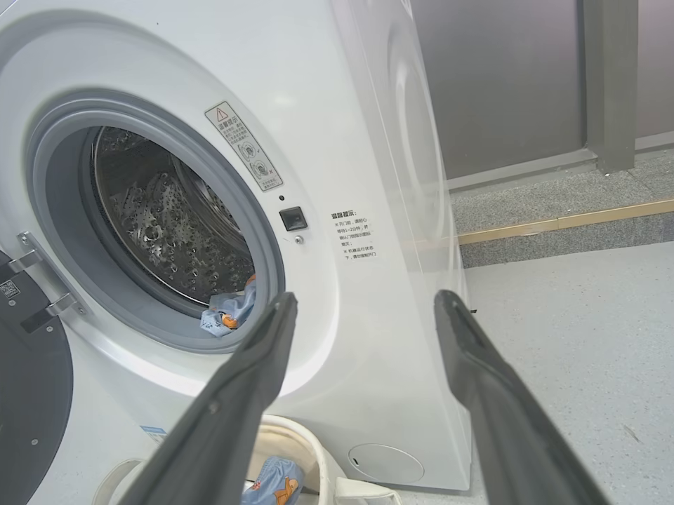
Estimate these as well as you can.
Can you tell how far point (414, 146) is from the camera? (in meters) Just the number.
0.398
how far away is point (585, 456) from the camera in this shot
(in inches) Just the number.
18.5
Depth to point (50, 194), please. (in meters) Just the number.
0.437
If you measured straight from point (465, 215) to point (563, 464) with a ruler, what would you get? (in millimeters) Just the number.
1057
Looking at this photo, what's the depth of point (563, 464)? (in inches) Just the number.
2.2
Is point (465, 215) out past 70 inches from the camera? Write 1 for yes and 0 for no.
0
